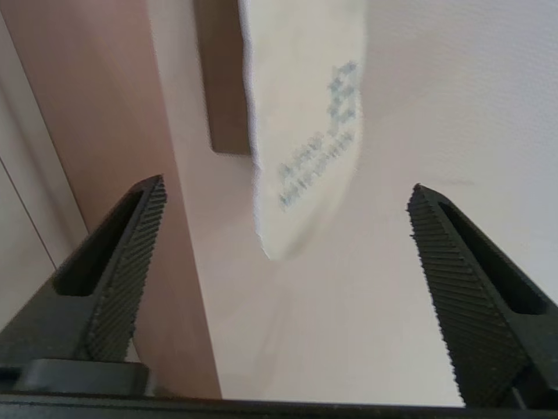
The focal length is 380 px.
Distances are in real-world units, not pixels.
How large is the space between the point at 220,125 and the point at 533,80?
0.512 ft

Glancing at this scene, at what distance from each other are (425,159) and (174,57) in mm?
154

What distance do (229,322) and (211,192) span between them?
0.15 meters

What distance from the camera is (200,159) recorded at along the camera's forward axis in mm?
251

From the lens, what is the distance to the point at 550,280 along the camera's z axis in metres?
0.23

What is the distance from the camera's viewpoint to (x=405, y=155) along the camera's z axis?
0.711 ft

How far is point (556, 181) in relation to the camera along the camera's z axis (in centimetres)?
19.6

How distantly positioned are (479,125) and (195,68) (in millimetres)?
154

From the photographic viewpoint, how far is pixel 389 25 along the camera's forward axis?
0.18 metres

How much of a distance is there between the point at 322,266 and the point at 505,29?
0.583 ft

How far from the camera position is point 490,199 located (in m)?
0.21

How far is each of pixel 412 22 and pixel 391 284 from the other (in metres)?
0.17

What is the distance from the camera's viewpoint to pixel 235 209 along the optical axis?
0.27 metres

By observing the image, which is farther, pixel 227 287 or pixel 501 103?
pixel 227 287

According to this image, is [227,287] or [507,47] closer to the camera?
[507,47]

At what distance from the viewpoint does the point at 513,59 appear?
0.18 metres

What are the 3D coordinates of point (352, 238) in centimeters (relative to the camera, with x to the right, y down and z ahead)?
(4.9, 1.9, 25.6)

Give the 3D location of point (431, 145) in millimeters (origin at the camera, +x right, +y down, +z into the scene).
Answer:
(82, -34, 210)

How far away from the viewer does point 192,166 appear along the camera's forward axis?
0.26 metres

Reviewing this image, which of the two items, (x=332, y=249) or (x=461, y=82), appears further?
(x=332, y=249)

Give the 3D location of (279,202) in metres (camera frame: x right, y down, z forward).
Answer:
(0.000, -0.002, 0.132)
